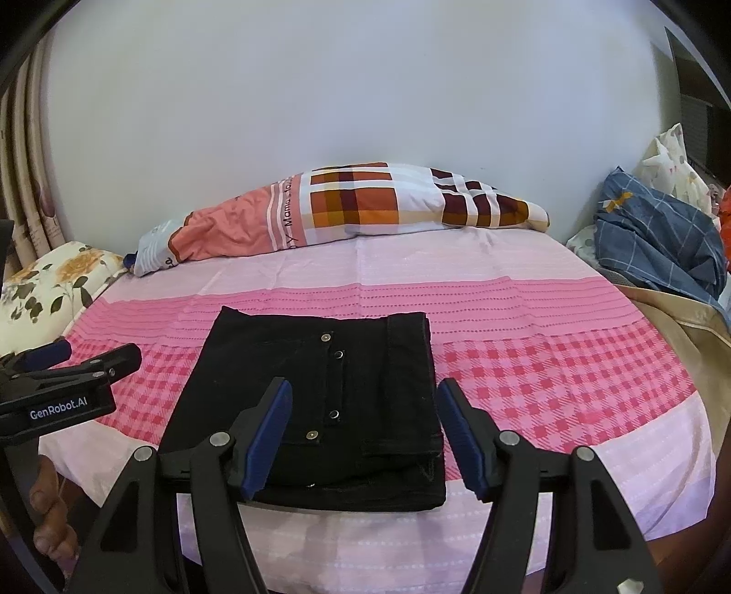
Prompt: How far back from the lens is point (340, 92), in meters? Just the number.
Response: 0.521

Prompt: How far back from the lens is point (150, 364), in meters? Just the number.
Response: 0.332

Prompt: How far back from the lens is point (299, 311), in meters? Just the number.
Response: 0.405

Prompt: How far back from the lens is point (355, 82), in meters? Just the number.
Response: 0.507

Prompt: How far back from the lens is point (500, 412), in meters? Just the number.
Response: 0.242

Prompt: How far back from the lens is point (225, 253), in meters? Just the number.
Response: 0.588

